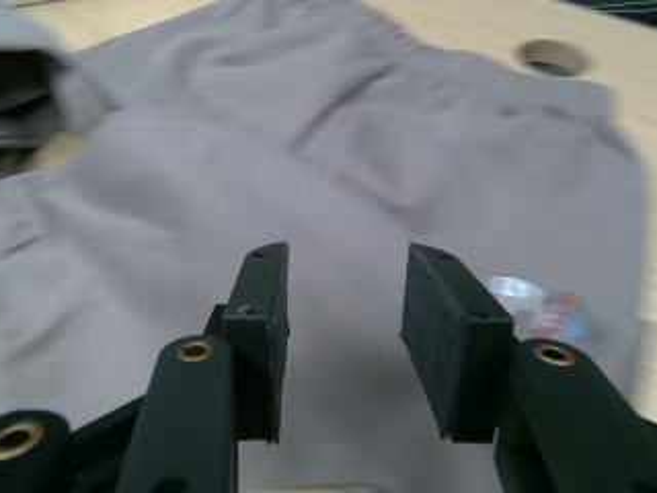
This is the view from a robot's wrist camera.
Input: Which would the camera see as farther away: the fabric seen at column 280, row 173 or the small white label seen at column 534, row 302?
Output: The fabric.
Input: Tell me: pixel column 374, row 420 or pixel column 510, row 383, which is nearer the camera?
Output: Pixel column 510, row 383.
Input: Is pixel column 345, row 401 more remote from the camera than pixel column 483, row 325?
Output: Yes.
Input: If you measured straight from the fabric seen at column 280, row 173 to the small white label seen at column 534, row 302 with a ruler, what would you get, in mm? No need to be exact.
Output: About 144 millimeters.
Input: Pixel column 311, row 335 is how far from the camera, in mm? No need to be exact.
Output: About 194 millimeters.
